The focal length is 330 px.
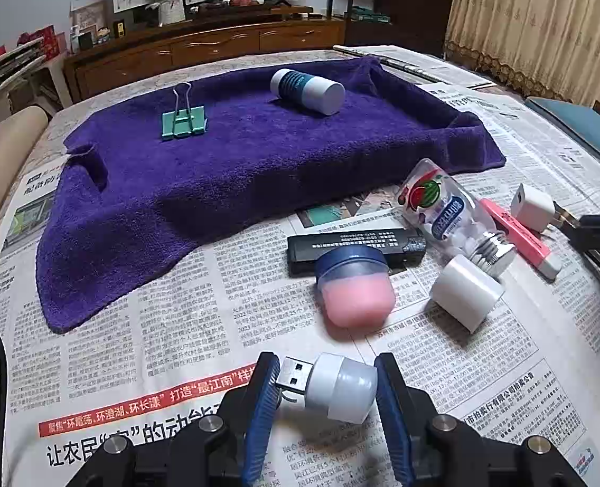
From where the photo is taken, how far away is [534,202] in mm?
189

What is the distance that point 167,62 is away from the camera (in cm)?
166.2

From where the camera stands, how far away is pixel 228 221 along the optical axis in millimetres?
188

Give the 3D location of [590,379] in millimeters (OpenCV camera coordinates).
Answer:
(169, 74, 119)

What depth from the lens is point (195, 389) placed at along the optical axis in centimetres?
12.8

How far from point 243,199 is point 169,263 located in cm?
5.6

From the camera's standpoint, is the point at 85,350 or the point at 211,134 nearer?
the point at 85,350

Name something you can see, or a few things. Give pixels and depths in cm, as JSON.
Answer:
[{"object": "green binder clip", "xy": [182, 120], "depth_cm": 27.7}, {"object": "newspaper", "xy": [162, 314], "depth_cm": 15.5}, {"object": "small white USB light", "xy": [331, 387], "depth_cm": 9.5}, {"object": "black flat stick", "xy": [385, 245], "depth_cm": 17.4}, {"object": "blue-lidded jar", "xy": [355, 285], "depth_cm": 14.5}]

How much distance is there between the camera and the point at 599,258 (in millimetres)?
176

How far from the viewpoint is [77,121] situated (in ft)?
1.21

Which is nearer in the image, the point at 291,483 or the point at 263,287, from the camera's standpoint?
the point at 291,483

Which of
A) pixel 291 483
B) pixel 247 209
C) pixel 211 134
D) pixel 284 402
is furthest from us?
pixel 211 134

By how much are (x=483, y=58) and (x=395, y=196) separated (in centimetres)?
281.0

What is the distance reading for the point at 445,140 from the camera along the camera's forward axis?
0.741ft

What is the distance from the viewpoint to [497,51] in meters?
1.92

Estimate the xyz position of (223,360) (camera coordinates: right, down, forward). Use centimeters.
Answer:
(-3.6, 5.2, 13.9)

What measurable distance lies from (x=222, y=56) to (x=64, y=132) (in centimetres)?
177.6

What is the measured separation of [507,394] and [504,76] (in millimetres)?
2794
